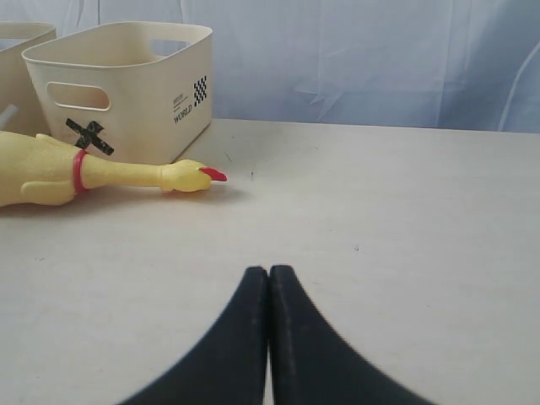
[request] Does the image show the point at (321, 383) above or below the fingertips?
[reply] Below
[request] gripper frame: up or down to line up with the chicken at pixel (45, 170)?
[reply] Down
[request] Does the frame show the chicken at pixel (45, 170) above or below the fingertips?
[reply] Above
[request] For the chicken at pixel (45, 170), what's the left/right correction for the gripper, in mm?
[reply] Left by 235 millimeters
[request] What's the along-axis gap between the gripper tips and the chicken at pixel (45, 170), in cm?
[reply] 32.9 centimeters
